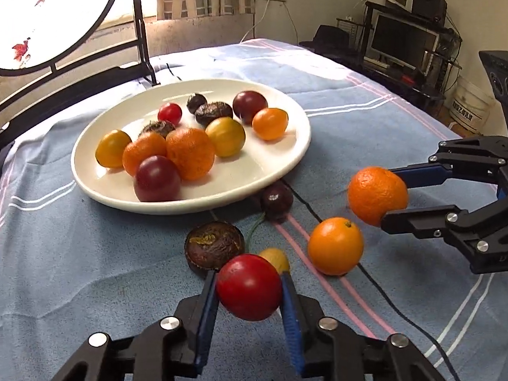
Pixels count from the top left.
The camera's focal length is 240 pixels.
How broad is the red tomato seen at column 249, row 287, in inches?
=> 1.2in.
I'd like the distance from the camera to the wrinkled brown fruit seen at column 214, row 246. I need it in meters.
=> 0.146m.
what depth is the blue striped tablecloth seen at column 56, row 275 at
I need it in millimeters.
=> 144mm.
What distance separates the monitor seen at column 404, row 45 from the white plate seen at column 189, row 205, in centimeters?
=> 155.4cm.
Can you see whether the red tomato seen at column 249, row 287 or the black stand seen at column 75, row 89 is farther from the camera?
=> The black stand.
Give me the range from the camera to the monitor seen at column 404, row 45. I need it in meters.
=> 0.886m.
